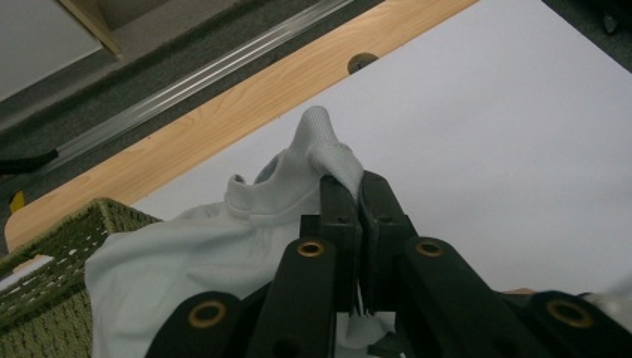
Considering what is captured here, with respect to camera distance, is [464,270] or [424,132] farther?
[424,132]

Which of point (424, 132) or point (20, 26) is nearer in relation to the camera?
point (424, 132)

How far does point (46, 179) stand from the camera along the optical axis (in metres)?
1.174

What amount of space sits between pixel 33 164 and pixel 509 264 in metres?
1.457

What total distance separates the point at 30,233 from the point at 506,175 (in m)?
0.623

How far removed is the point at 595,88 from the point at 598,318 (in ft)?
1.559

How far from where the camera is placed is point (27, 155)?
121.6 cm

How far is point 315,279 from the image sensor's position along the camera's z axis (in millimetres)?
63

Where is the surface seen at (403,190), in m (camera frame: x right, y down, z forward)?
(0.103, 0.013, 0.385)

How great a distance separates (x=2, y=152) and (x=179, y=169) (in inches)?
51.13

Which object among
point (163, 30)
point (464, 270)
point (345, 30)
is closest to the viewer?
point (464, 270)

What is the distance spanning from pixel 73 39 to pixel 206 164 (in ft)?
3.809

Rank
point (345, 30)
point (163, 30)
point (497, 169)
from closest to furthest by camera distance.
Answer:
point (497, 169), point (345, 30), point (163, 30)

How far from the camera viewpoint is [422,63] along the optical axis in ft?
1.438

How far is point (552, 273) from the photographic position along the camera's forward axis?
13.27 inches

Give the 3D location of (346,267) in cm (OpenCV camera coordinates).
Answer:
(0.8, 2.2, 8.1)

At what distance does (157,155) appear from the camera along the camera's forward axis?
0.461 meters

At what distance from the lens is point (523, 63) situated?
42.2 centimetres

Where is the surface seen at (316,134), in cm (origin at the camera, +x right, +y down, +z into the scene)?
(0.0, -1.7, 12.4)

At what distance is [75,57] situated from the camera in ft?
4.015

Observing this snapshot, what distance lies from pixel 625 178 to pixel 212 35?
136.0 centimetres

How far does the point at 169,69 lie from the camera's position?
4.203ft

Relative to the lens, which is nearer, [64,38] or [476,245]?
[476,245]
